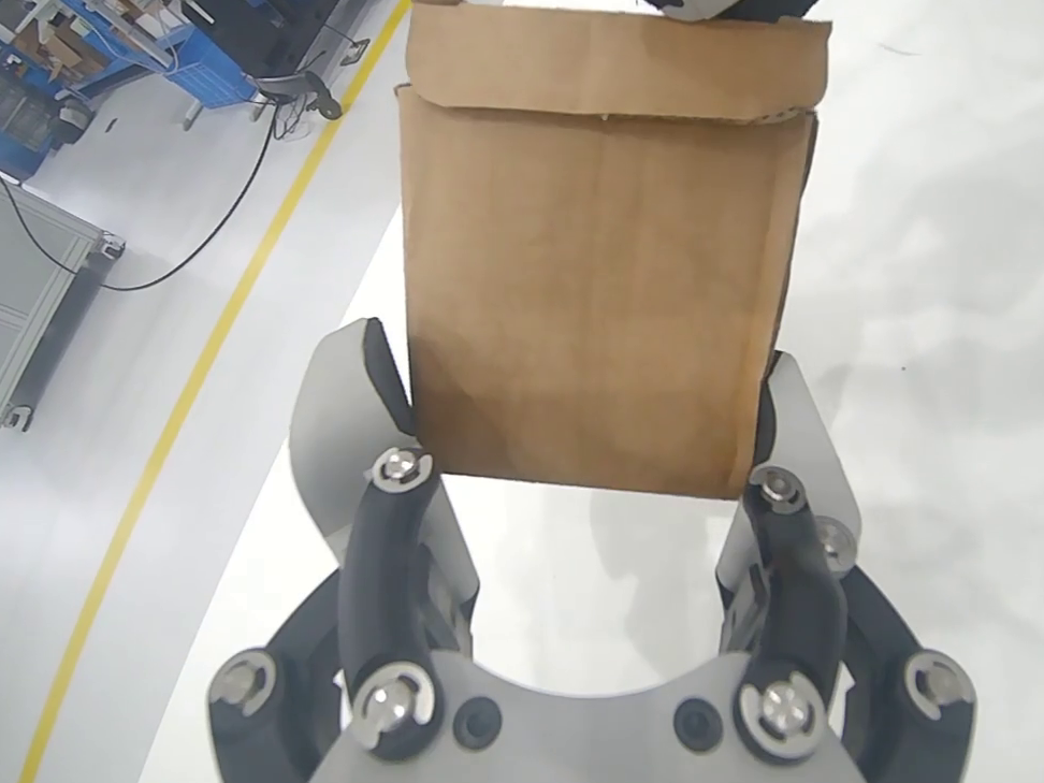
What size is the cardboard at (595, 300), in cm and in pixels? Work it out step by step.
Actual size ≈ 9.4 cm
Opposite edges: (582, 484), (617, 15)
Apparent size = √((617 − 582)² + (484 − 15)²) = 470 px
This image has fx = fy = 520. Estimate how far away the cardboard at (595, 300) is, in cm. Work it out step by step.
Distance from the camera = focal length × actual size / apparent size = 520 × 9.4 / 470 = 10.4 cm
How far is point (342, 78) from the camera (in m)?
1.98
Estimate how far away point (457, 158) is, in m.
0.10
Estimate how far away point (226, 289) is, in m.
1.74
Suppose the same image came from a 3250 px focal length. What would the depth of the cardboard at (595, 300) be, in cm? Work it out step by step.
Distance from the camera = focal length × actual size / apparent size = 3250 × 9.4 / 470 = 65.0 cm
